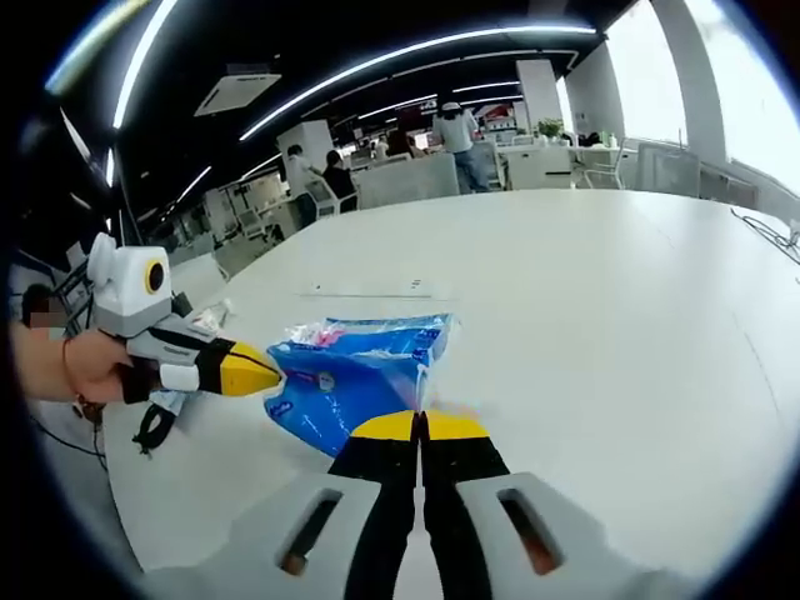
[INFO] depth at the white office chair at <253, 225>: 417.2 centimetres.
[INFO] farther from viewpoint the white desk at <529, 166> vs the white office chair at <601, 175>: The white desk.
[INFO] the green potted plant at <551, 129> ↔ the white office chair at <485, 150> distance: 110.3 centimetres.
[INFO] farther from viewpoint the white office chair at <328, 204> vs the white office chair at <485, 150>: The white office chair at <328, 204>.
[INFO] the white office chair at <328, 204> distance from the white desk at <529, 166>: 233.4 centimetres.
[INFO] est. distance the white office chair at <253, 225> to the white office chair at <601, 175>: 531.6 centimetres.
